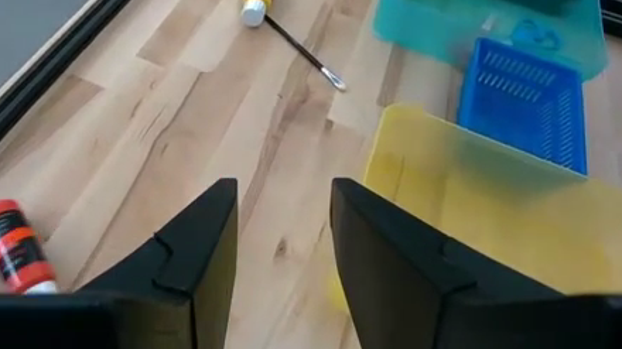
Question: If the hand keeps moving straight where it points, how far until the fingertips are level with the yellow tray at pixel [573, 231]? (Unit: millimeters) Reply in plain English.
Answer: The forward distance from the fingertips along the gripper's axis to the yellow tray at pixel [573, 231] is 271 mm.

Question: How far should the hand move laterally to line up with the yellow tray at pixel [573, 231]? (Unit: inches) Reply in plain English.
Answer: In the left-right direction, the yellow tray at pixel [573, 231] is displaced from the claw by 11.8 in right.

